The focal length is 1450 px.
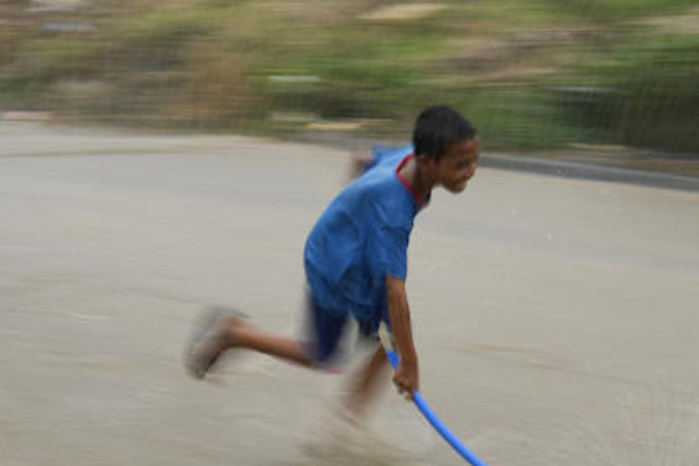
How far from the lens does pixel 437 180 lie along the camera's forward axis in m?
3.83

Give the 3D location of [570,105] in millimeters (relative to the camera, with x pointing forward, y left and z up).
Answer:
(10961, -1671, 965)

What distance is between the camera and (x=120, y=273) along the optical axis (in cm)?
681

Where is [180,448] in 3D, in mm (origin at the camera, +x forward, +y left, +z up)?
(4409, 513, -654)

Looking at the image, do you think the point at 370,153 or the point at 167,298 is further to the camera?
the point at 167,298

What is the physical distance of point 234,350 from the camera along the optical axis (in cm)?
515

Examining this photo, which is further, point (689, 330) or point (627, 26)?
point (627, 26)

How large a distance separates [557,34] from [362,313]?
789 cm

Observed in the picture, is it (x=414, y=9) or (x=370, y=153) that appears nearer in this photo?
(x=370, y=153)

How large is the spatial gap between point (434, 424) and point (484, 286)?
9.25 ft

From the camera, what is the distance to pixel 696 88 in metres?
10.4

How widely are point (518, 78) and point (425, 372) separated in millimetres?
6284

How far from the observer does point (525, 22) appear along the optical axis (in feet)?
39.3

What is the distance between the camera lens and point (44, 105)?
13539 millimetres

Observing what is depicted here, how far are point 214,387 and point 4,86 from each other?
31.5 feet

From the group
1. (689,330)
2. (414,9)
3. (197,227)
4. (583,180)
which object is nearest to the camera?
(689,330)

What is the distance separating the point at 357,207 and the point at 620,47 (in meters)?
7.41

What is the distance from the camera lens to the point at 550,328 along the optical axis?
597cm

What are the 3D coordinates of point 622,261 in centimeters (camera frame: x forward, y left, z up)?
(738, -140, -15)

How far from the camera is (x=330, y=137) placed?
37.7 feet

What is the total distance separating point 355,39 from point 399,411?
7906mm

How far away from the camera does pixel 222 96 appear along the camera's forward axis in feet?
41.2

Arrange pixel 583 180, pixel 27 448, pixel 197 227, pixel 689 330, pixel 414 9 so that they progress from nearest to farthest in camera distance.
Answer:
1. pixel 27 448
2. pixel 689 330
3. pixel 197 227
4. pixel 583 180
5. pixel 414 9
